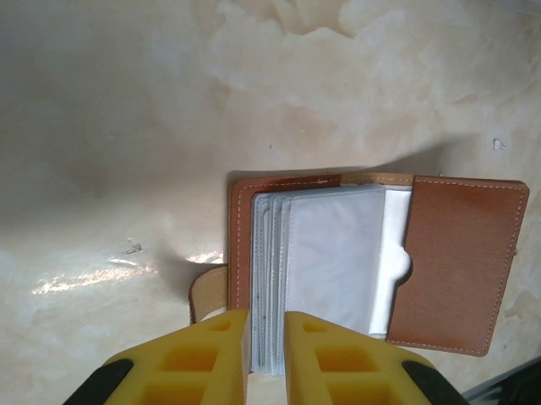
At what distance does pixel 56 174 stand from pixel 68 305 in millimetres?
53

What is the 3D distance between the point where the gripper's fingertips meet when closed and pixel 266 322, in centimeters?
7.4

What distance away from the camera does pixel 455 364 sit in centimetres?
27.0

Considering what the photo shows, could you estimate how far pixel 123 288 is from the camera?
0.453 feet

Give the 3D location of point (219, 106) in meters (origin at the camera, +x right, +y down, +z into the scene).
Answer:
(-0.018, -0.040, 0.135)

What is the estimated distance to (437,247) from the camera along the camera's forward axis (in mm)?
179

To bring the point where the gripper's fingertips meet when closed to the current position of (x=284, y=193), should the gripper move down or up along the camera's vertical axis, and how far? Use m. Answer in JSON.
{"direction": "up", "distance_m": 0.040}

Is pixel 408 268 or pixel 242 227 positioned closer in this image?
pixel 242 227

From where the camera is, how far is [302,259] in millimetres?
159

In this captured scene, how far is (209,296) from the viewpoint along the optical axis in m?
0.153

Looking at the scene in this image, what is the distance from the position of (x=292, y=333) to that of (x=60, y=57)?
0.369 ft

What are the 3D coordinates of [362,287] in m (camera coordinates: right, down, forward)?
(0.052, 0.044, 0.178)

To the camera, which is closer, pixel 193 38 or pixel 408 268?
pixel 193 38

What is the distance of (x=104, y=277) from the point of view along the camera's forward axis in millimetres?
133

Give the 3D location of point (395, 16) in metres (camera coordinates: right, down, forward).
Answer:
(0.063, -0.091, 0.158)

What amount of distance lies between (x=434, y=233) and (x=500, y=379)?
24.3cm

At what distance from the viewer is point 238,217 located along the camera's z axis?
0.147 m

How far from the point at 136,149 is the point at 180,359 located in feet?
0.272

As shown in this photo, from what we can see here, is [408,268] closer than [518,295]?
Yes

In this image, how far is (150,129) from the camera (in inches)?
4.97

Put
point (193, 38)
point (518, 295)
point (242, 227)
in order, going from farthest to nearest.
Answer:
point (518, 295) → point (242, 227) → point (193, 38)

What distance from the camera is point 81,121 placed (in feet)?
0.381

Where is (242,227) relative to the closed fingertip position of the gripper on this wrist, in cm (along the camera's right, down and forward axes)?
(-1.1, -2.4, 5.6)

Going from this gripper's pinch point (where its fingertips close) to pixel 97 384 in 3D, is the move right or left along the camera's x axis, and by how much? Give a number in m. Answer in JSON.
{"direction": "left", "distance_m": 0.029}

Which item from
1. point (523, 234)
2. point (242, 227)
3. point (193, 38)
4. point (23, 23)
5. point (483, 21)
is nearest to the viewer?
point (23, 23)

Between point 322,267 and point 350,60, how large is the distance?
99 mm

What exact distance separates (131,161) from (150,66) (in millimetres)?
36
